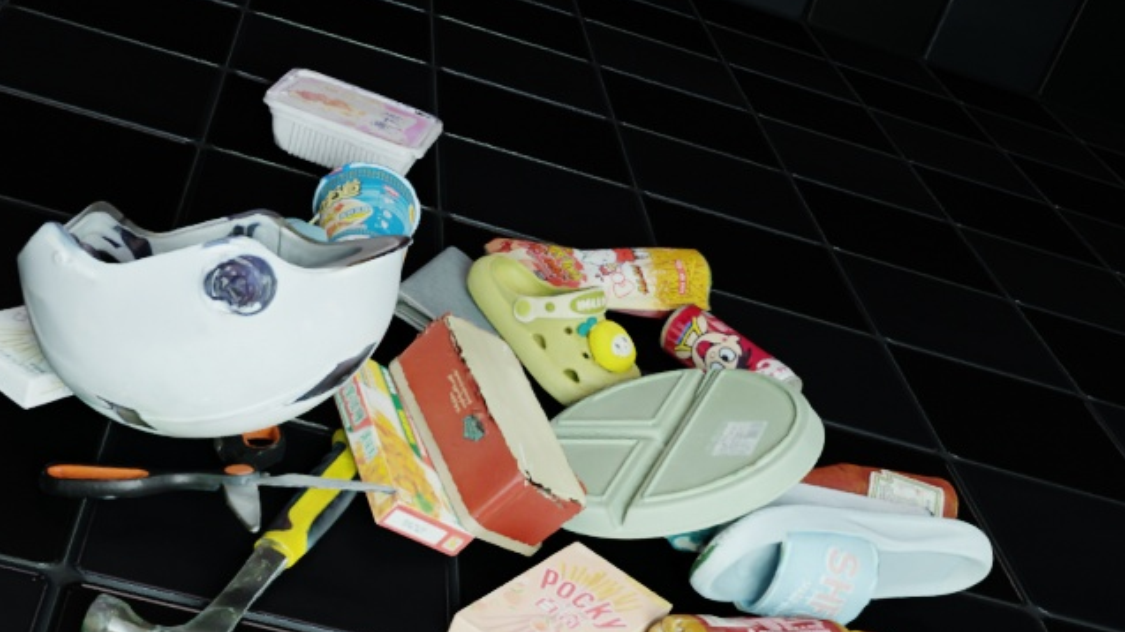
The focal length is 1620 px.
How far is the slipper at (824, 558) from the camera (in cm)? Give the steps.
Opposite edges: (699, 554), (986, 577)
True size parallel to the image plane ~ 20.7 cm
Size in pixels = sqrt((986 - 699)**2 + (577 - 554)**2) = 288 px
Depth = focal length * true size / size in pixels = 1620 * 20.7 / 288 = 116.4 cm
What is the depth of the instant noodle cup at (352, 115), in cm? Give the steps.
Opposite edges: (264, 98), (424, 155)
True size parallel to the image plane ~ 17.8 cm
Size in pixels = sqrt((424 - 264)**2 + (155 - 98)**2) = 170 px
Depth = focal length * true size / size in pixels = 1620 * 17.8 / 170 = 169.6 cm
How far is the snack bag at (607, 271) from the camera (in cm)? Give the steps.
Opposite edges: (487, 254), (709, 266)
True size parallel to the image plane ~ 21.7 cm
Size in pixels = sqrt((709 - 487)**2 + (266 - 254)**2) = 222 px
Depth = focal length * true size / size in pixels = 1620 * 21.7 / 222 = 158.4 cm
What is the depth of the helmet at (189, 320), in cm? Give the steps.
Opposite edges: (20, 288), (396, 305)
True size parallel to the image plane ~ 25.3 cm
Size in pixels = sqrt((396 - 20)**2 + (305 - 288)**2) = 376 px
Depth = focal length * true size / size in pixels = 1620 * 25.3 / 376 = 109.0 cm
